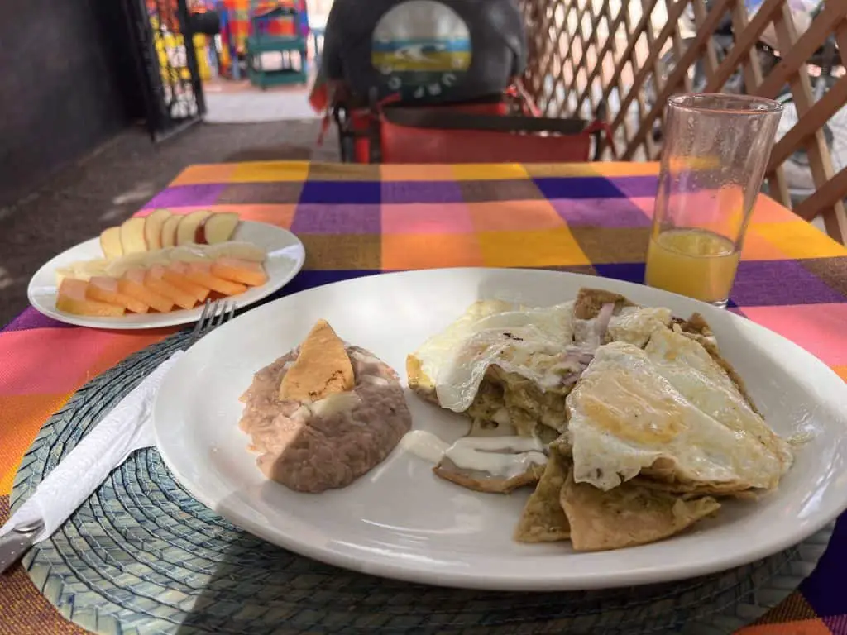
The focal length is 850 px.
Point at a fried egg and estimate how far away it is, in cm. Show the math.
Location: (668, 418)
Endpoints: (570, 394), (788, 451)
Size in the image = √((788 − 570)² + (451 − 394)²) = 225 px
Physical size ≈ 9.6 cm
Distance = focal length × physical size ÷ size in the image = 850 × 9.6 ÷ 225 = 36.3 cm
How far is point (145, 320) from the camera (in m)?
0.485
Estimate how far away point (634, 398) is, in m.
0.361
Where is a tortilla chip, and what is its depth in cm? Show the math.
Location: (628, 514)
Endpoints: (567, 514), (719, 507)
Size in the image = √((719 − 567)² + (514 − 507)²) = 152 px
Physical size ≈ 6.1 cm
Distance = focal length × physical size ÷ size in the image = 850 × 6.1 ÷ 152 = 34.1 cm
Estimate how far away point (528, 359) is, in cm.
42.0
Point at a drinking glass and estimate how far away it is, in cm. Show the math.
Location: (708, 190)
Endpoints: (682, 293), (730, 96)
Size in the image = √((730 − 682)² + (293 − 96)²) = 203 px
Physical size ≈ 12.6 cm
Distance = focal length × physical size ÷ size in the image = 850 × 12.6 ÷ 203 = 52.8 cm
